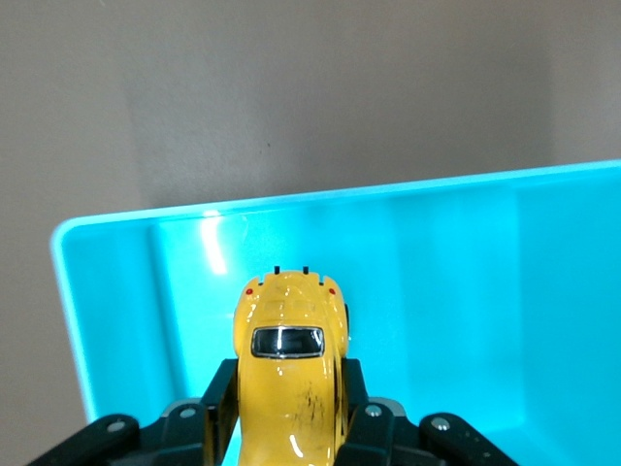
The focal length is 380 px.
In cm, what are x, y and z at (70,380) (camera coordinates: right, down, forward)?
(-19.0, 11.2, 29.1)

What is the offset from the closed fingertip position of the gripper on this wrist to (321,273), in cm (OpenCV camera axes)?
(1.7, -3.4, 13.5)

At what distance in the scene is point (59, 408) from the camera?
0.961ft

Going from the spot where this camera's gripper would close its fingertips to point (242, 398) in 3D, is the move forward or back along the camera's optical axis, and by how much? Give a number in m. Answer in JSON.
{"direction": "back", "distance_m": 0.028}

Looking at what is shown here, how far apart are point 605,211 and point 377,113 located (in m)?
0.167

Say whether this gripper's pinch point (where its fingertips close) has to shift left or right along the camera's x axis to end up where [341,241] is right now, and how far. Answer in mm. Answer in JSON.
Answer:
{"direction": "right", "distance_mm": 32}

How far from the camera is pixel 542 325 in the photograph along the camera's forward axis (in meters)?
0.303

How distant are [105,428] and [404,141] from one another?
0.867 feet

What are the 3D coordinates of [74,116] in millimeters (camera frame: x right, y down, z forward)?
(-173, -87, 270)

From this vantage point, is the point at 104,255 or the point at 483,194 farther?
the point at 483,194

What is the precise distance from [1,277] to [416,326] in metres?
0.323

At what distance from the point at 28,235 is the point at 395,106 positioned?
0.961 feet

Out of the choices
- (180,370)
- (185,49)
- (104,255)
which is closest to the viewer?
(104,255)

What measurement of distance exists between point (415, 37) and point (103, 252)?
26.9 centimetres

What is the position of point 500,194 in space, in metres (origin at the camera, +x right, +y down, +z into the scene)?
(0.154, -0.035, 0.309)

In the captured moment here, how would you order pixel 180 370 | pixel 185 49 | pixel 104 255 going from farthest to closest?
1. pixel 180 370
2. pixel 185 49
3. pixel 104 255

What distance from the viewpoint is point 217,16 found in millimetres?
272

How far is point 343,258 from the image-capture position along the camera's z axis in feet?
0.984

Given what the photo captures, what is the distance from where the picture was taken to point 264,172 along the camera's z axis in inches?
11.30

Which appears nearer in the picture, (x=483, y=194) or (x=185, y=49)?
(x=185, y=49)

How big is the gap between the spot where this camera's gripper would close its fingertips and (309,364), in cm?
3.7

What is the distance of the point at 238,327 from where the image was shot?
5.88 inches

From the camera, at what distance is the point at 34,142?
269 millimetres

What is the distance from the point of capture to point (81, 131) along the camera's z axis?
27.1cm

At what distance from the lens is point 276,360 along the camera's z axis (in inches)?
5.22

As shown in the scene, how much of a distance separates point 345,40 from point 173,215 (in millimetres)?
191
